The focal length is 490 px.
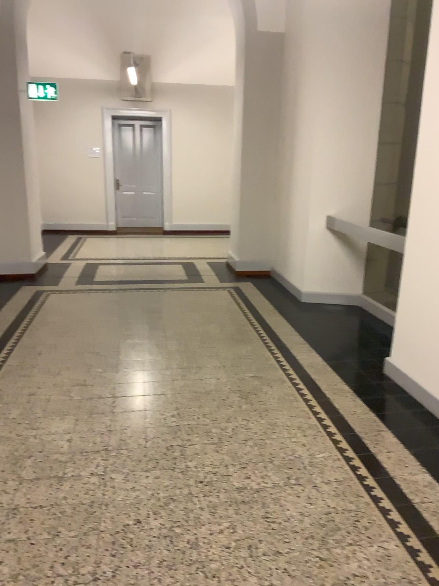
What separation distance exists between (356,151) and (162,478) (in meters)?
3.87

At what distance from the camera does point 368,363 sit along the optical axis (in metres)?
3.75

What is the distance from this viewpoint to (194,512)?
2121 millimetres

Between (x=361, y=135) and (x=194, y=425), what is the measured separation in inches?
138

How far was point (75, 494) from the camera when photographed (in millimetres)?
2207

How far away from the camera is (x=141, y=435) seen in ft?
8.88

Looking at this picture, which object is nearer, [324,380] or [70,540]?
[70,540]

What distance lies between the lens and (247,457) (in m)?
2.53

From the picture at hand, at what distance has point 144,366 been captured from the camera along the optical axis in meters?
3.61

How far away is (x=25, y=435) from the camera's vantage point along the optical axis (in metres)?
2.66

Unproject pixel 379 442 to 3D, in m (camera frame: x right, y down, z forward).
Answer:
(0.89, 0.86, 2.70)

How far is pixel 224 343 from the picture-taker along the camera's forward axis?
4125 millimetres

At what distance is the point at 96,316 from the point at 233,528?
3.01 metres

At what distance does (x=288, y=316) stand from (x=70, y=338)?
2113 millimetres

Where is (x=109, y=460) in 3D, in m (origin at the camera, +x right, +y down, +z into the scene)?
(-0.55, 0.88, 2.47)

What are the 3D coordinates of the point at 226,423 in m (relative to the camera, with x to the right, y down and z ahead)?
(0.05, 0.80, 2.86)

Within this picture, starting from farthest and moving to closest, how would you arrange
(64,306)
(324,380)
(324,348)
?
(64,306), (324,348), (324,380)

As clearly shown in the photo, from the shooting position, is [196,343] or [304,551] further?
[196,343]

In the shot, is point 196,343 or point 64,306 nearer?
point 196,343

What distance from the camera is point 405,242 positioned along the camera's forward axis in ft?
10.8

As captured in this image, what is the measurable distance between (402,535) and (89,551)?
1268 mm

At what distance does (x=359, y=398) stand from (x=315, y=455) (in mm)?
756

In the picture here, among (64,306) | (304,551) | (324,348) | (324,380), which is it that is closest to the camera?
(304,551)
